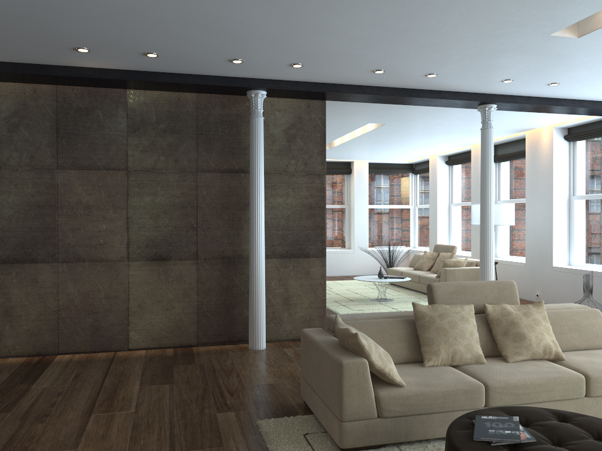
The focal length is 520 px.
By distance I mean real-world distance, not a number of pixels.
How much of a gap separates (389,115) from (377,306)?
3111mm

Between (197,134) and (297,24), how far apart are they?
2.23m

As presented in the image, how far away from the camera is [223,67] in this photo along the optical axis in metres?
5.26

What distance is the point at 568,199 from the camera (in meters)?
8.80

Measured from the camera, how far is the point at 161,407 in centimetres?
402

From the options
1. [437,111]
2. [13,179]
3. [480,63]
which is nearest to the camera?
[480,63]

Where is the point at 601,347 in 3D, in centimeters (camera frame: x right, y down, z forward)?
(246, 100, 426)

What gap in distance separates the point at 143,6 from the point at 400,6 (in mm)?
1860

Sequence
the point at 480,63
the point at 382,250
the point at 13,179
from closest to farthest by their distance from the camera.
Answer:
the point at 480,63
the point at 13,179
the point at 382,250

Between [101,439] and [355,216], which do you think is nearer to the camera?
[101,439]

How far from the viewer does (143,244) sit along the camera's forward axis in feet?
19.1

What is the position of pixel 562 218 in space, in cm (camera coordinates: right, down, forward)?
(440, -12, 877)

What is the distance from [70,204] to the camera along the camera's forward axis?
5.62m

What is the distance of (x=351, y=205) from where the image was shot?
45.2 feet

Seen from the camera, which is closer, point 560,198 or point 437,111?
point 437,111

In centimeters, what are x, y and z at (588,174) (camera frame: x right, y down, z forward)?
(467, -83, 846)

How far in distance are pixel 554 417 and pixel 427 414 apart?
2.46 ft

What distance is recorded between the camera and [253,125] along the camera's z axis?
19.1ft

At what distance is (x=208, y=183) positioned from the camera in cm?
599

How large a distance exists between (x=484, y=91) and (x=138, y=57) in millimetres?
3993

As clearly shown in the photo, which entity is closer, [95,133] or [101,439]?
[101,439]

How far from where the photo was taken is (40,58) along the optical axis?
4.97m

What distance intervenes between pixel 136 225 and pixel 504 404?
13.5ft
